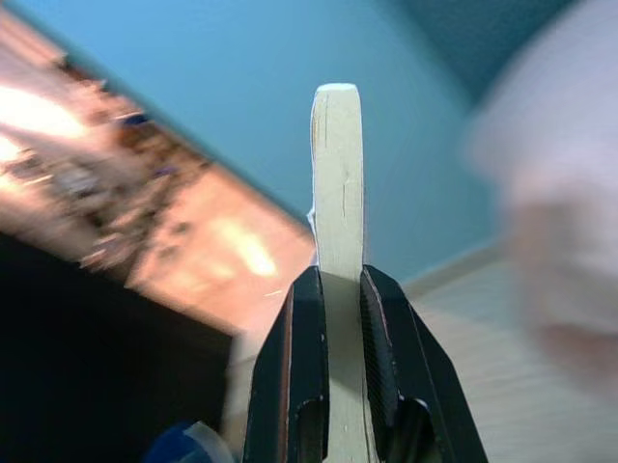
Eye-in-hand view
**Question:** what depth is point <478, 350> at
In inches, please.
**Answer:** 35

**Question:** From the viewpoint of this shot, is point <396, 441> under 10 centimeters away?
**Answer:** Yes

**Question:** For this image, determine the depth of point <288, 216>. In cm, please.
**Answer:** 88

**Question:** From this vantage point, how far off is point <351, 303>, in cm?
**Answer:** 10

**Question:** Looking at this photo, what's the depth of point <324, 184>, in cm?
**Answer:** 11

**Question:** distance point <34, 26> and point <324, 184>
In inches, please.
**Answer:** 29

